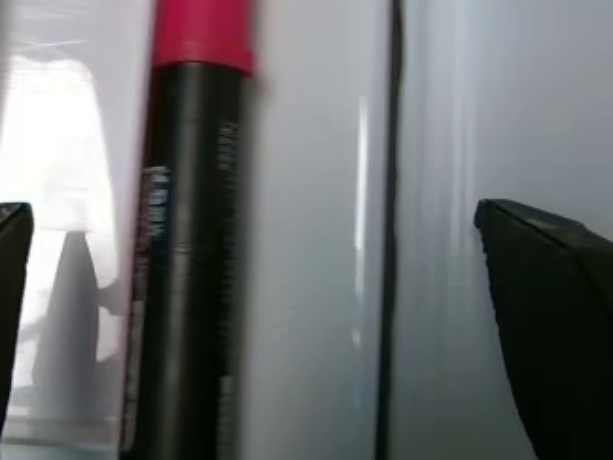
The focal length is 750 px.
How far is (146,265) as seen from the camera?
131 millimetres

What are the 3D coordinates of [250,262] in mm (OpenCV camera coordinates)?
(-11, 6, 143)

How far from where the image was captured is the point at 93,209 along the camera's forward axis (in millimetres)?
140

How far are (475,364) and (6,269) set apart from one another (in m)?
0.080

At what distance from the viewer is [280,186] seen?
0.145 m

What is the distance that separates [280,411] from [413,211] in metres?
0.044

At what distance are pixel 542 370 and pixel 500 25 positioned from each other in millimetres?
62

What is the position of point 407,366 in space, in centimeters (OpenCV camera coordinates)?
(1.8, 2.5, 14.2)

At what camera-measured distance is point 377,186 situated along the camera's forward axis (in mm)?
147

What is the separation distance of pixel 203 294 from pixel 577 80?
70mm

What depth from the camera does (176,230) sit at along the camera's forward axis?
0.430 feet

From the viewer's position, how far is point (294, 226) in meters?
0.145

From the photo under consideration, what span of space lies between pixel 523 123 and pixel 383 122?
0.028 metres

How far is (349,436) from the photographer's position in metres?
0.141

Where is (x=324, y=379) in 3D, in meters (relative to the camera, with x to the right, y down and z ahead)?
(0.003, 0.027, 0.142)

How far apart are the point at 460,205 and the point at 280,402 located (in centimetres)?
4.8

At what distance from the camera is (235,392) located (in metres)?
0.139

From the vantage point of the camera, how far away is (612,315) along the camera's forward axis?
0.091 meters
